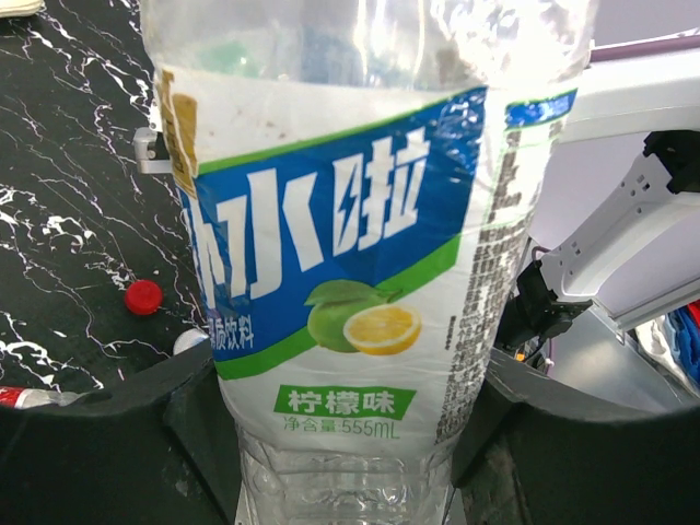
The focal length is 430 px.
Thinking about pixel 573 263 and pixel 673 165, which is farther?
pixel 573 263

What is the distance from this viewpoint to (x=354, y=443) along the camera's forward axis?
87 millimetres

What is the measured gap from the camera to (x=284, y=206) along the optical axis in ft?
0.194

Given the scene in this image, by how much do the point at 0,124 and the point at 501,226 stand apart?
55.4 centimetres

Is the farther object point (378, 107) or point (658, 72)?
point (658, 72)

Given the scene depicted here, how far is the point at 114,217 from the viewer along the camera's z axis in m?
0.443

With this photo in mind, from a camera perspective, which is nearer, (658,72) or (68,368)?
(658,72)

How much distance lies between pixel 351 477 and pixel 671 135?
42.0 cm

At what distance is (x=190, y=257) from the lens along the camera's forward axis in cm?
46.3

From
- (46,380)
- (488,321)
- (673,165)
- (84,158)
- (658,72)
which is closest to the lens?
(488,321)

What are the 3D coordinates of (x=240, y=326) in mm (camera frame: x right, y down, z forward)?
(-19, 10, 72)

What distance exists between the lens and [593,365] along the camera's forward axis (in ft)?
2.433

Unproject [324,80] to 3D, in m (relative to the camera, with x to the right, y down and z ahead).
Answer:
(-0.003, -0.022, 0.050)

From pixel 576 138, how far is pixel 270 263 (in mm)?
322

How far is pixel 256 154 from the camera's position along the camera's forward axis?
5.6cm

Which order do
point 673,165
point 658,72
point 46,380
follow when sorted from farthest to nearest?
point 673,165, point 46,380, point 658,72

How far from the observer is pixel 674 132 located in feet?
1.184

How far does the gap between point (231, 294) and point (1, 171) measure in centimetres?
47.9

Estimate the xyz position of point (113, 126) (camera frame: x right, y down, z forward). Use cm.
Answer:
(-28.6, -16.8, 50.6)

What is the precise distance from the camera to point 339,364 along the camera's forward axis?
75 millimetres

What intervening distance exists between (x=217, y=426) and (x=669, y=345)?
3.313ft

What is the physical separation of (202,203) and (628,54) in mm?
335

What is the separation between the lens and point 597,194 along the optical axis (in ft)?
2.555
